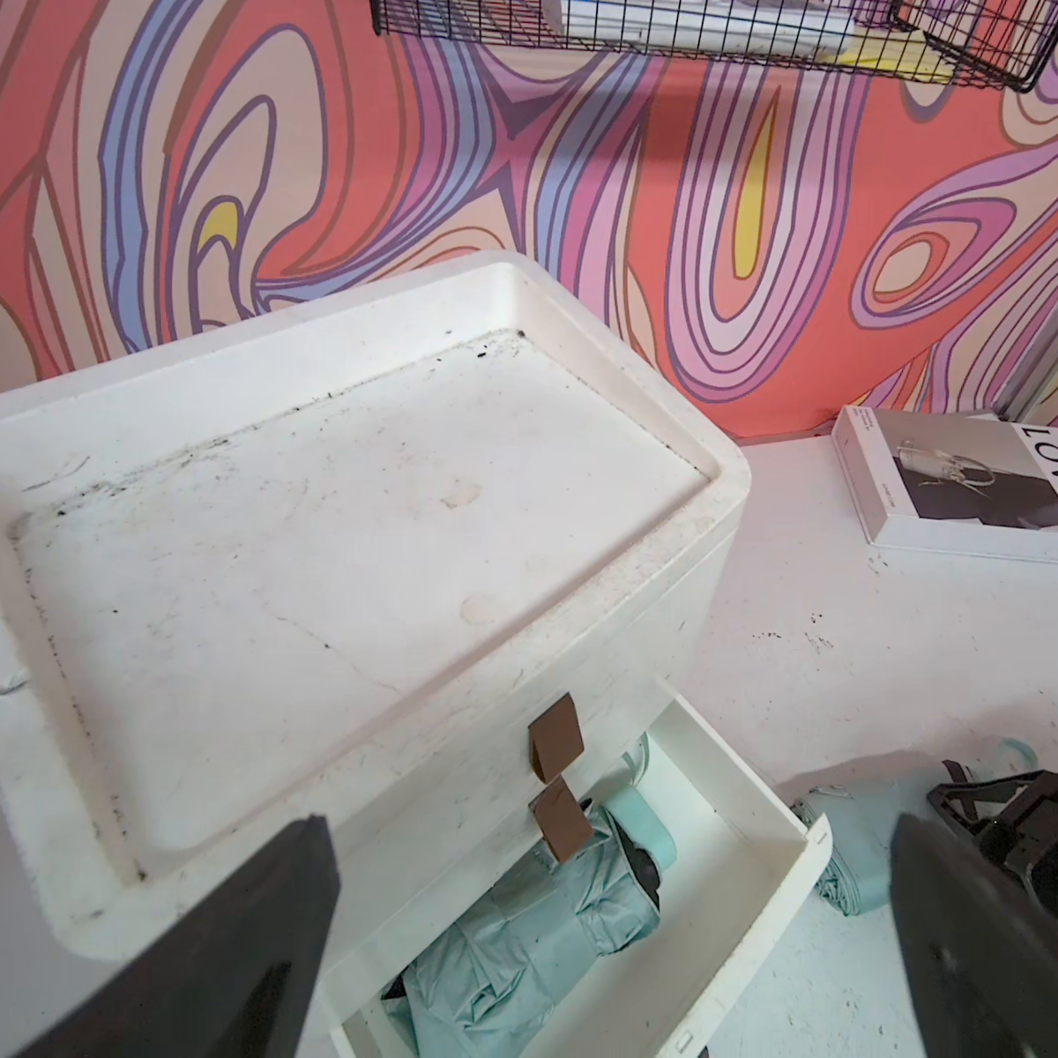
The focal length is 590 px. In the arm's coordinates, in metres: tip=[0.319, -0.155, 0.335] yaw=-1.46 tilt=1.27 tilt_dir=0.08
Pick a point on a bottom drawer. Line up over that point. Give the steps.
Bottom drawer: pixel (653, 997)
Spot straight below the gripper: (575, 973)
Gap right in the picture ≈ 0.059 m
Gap up in the picture ≈ 0.033 m, after correcting for the viewing angle (in raw pixels, the point is below the landing spot)
Picture right, in the arm's axes = (cos(yaw), sin(yaw)) = (cos(-1.46), sin(-1.46)) = (0.111, -0.994)
Picture up, in the arm's axes = (-sin(yaw), cos(yaw)) = (0.994, 0.111)
Move = gap right * picture right + gap up * picture up = 0.059 * (0.111, -0.994) + 0.033 * (0.994, 0.111) = (0.039, -0.055) m
Target = tip + move = (0.319, -0.155) + (0.039, -0.055) = (0.358, -0.210) m
Length of the move = sqrt(0.039^2 + (-0.055)^2) = 0.067 m
Lined up before moving (within 0.02 m)? 0.067 >= 0.02, so no
